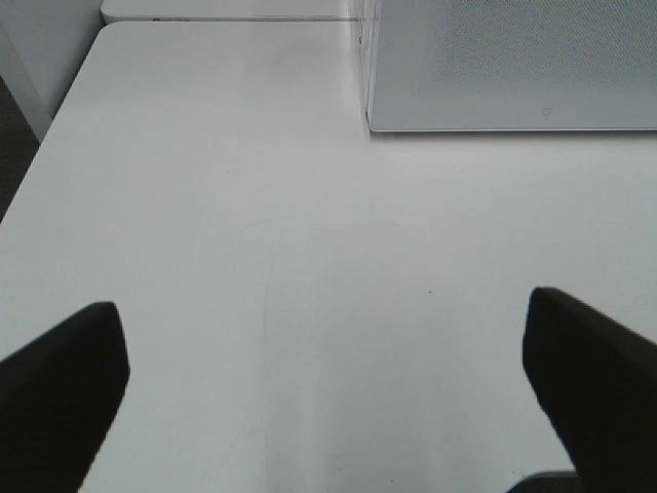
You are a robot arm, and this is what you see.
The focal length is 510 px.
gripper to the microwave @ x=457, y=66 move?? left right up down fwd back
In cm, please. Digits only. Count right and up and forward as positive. (12.8, 4.1, 39.3)
